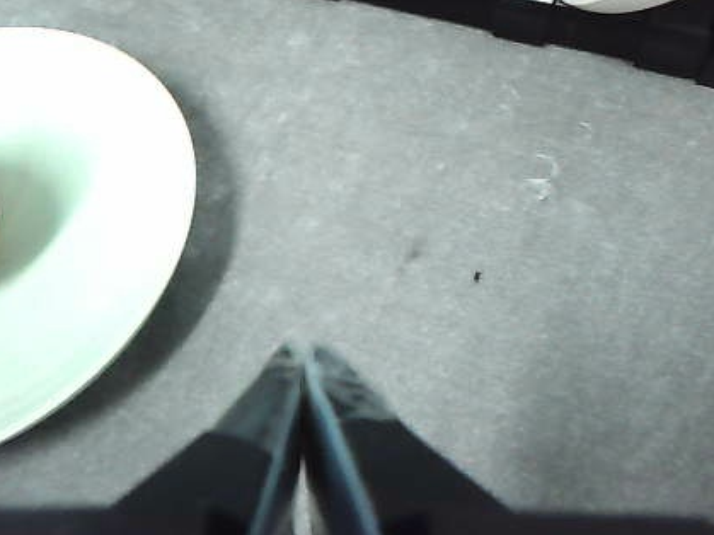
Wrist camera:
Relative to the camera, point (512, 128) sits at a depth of 12.4 inches.
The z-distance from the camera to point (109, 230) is 11.6 inches.
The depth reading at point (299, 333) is 10.9 inches.
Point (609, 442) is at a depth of 10.0 inches.
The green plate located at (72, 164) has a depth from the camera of 12.3 inches.
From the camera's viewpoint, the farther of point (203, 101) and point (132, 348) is point (203, 101).
